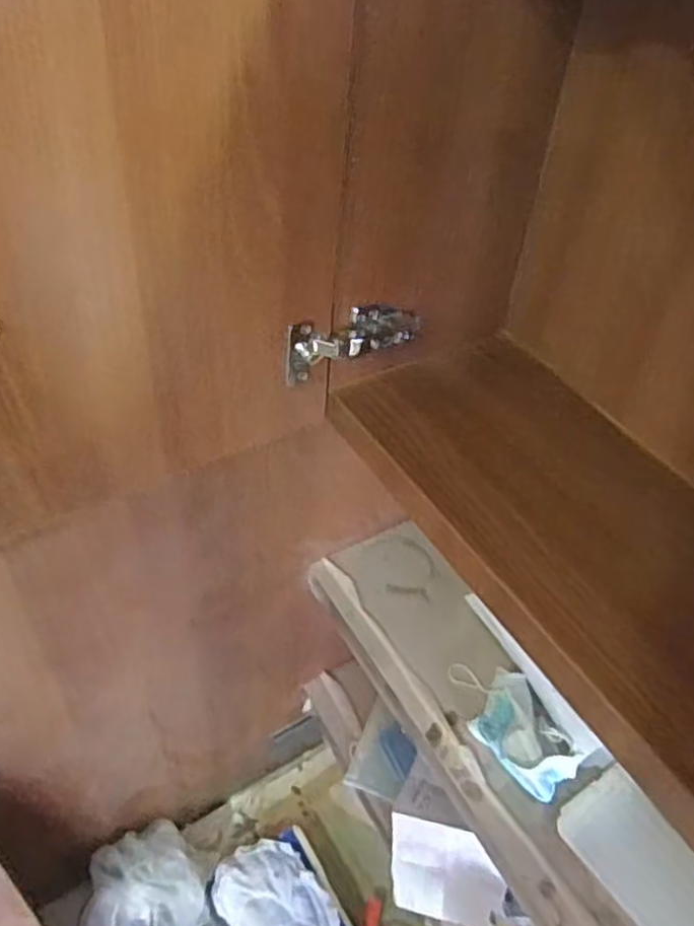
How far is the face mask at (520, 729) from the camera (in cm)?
71.3
